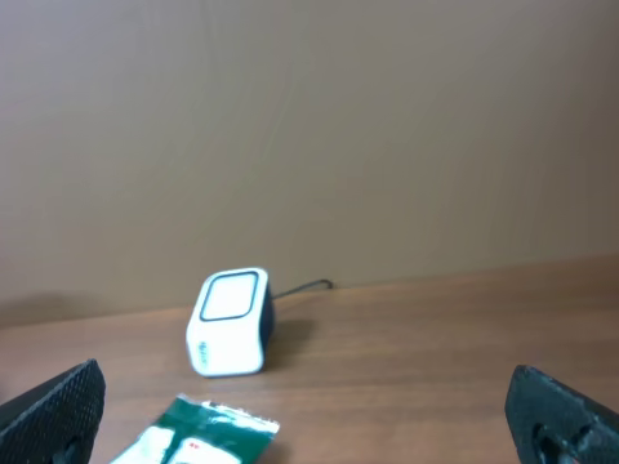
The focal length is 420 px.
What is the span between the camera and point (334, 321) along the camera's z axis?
0.568m

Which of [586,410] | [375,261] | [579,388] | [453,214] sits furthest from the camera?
[375,261]

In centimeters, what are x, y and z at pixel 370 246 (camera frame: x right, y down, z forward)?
(9.2, 2.2, 63.3)

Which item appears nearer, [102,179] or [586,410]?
[586,410]

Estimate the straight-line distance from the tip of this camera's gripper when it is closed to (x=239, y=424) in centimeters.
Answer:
32.5

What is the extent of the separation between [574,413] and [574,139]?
22.43 inches

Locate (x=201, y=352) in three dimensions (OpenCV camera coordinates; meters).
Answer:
(-0.128, 0.143, 0.494)

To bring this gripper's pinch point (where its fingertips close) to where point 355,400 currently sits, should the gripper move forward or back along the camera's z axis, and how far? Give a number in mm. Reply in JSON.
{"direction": "forward", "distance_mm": 321}

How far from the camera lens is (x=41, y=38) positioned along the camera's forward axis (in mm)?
591

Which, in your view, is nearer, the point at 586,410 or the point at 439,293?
the point at 586,410

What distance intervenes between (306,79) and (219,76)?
121 millimetres

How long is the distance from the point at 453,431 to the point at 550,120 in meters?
0.403

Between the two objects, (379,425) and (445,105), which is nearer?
(379,425)

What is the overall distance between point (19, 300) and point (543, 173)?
904 millimetres

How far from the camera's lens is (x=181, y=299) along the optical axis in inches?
28.22

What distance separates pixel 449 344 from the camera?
0.468 m

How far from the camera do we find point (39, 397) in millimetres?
73

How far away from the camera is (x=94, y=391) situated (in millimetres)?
91

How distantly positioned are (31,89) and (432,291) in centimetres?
66.6

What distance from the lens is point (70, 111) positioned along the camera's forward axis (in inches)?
24.66

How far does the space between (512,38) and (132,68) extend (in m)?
0.505

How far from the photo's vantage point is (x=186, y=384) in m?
0.498

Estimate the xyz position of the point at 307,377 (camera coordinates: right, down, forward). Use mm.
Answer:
(-2, 162, 467)

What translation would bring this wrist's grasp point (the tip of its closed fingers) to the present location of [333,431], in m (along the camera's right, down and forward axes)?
(0.023, 0.148, 0.288)

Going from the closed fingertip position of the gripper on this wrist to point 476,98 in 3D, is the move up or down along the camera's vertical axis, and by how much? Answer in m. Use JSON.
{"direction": "up", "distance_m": 0.206}

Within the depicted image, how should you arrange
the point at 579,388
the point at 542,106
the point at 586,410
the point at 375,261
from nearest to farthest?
the point at 586,410
the point at 579,388
the point at 542,106
the point at 375,261

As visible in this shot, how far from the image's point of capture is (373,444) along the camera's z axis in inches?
14.16
